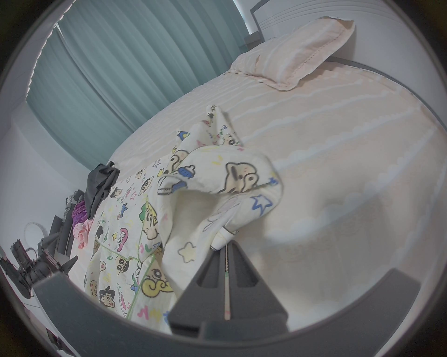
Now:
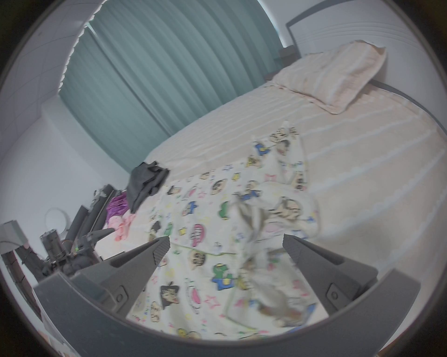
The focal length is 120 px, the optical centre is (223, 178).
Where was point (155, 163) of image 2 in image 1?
[111, 164]
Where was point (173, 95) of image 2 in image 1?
[133, 89]
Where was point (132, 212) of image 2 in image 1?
[90, 218]
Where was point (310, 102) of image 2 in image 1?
[260, 82]
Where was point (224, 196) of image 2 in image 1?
[145, 197]
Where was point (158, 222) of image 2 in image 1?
[101, 227]
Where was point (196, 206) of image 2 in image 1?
[126, 208]
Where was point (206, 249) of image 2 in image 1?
[126, 254]
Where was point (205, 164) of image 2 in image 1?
[144, 161]
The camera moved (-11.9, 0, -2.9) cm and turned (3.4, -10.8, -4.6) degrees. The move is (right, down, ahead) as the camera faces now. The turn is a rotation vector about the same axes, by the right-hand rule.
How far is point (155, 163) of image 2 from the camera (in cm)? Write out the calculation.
Match in image 1: (111, 164)
Lens distortion: too large to triangulate
Depth by eye ≈ 72.6 cm
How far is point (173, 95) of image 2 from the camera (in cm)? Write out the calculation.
Match in image 1: (133, 89)
Lens distortion: too large to triangulate
Depth by eye ≈ 121.6 cm
